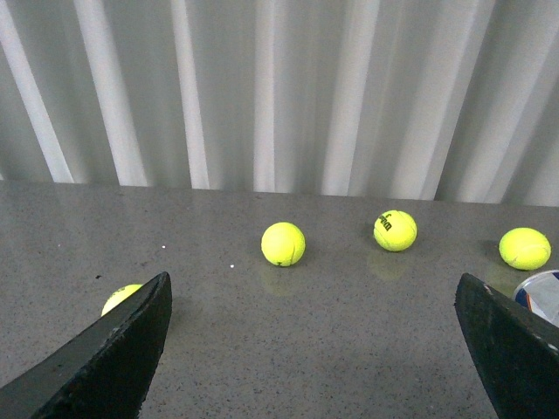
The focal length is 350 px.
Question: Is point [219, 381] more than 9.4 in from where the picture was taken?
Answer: Yes.

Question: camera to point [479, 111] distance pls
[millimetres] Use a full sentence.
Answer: The distance from the camera to point [479, 111] is 665 mm.

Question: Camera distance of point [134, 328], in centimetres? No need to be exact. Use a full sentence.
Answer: The camera sees point [134, 328] at a depth of 8 cm.

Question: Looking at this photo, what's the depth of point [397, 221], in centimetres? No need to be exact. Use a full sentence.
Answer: From the viewpoint of this photo, point [397, 221] is 55 cm away.

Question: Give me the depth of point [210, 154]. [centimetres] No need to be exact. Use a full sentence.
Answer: In camera coordinates, point [210, 154] has a depth of 70 cm.

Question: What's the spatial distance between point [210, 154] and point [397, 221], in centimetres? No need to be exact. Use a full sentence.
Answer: As the crow flies, point [210, 154] to point [397, 221] is 38 cm.

